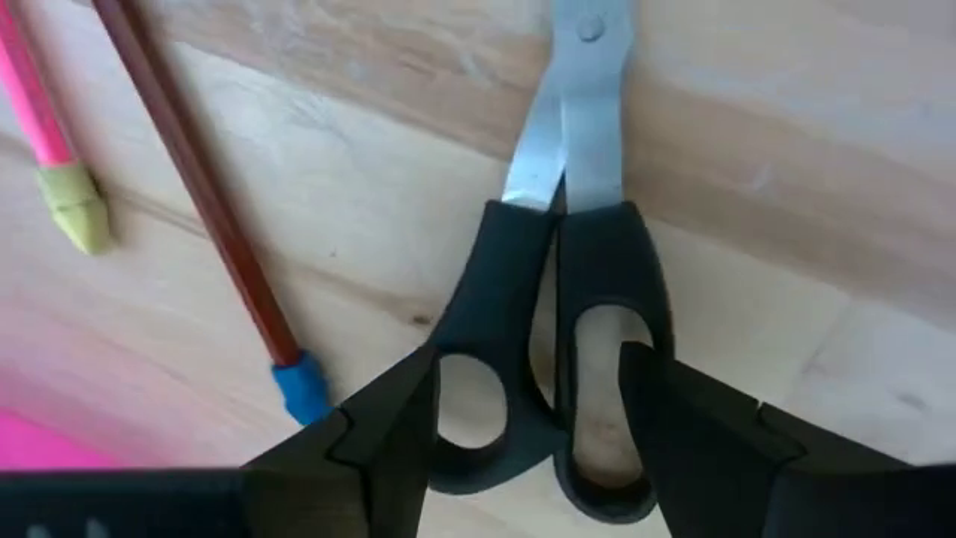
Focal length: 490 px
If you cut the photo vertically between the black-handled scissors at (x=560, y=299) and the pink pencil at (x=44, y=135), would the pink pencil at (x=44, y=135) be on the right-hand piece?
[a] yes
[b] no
b
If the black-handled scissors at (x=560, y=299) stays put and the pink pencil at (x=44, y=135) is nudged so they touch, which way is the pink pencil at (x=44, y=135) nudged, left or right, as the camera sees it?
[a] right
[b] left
a
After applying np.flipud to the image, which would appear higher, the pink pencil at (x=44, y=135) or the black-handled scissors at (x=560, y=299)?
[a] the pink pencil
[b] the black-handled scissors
b
